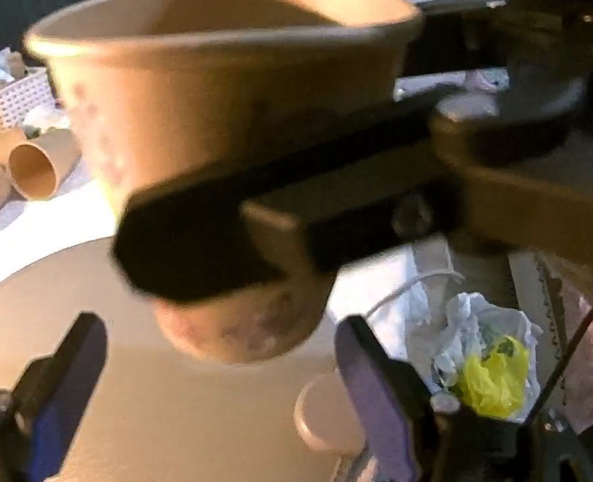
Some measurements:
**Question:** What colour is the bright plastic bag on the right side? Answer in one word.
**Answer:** Yellow

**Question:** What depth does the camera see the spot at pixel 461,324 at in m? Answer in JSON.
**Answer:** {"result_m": 0.779}

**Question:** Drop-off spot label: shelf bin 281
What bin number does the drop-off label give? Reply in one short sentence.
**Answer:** The label gives bin number 281.

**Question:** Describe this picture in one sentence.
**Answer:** A black gripper arm is in front of a paper cup above a round, greyish surface, with another gripper's fingers at the bottom edge and more cups and plastic bags in the background.

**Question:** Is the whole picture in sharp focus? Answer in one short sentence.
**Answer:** No, the picture is rather soft and the closest parts look blurry.

